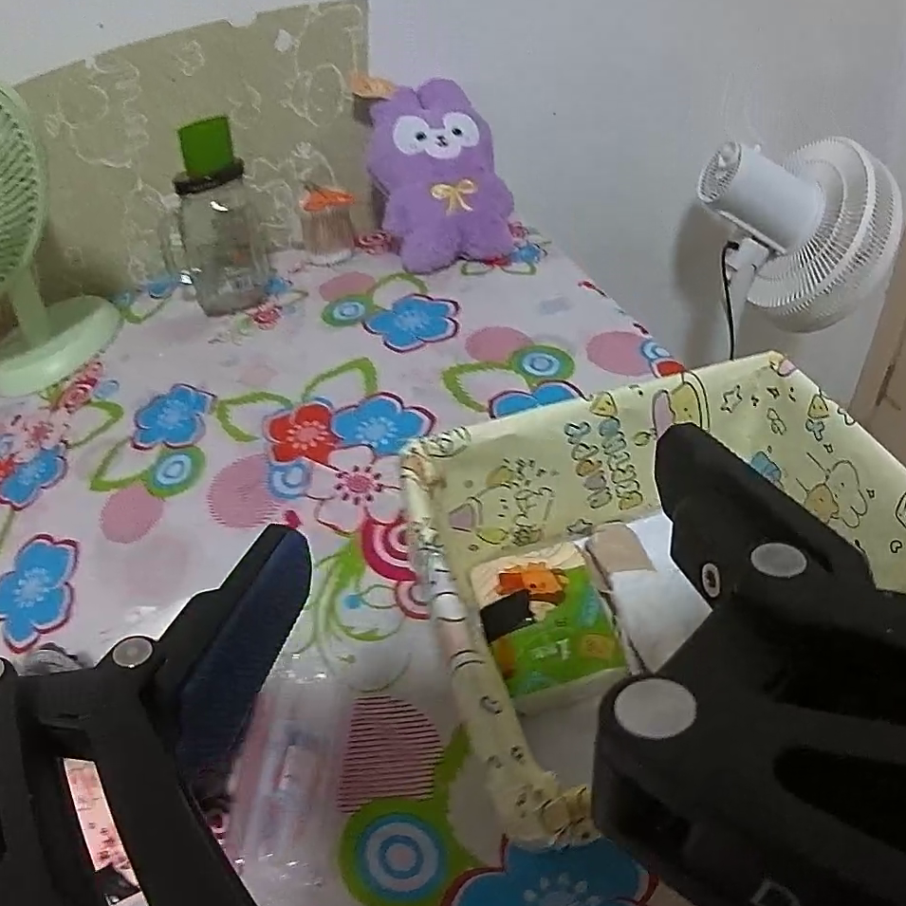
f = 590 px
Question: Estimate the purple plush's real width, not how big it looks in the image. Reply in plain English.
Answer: The real-world width of the purple plush is close to 11.8 centimeters.

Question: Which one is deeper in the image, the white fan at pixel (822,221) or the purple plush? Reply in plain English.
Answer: Of the purple plush and the white fan at pixel (822,221), the one with the larger depth is the white fan.

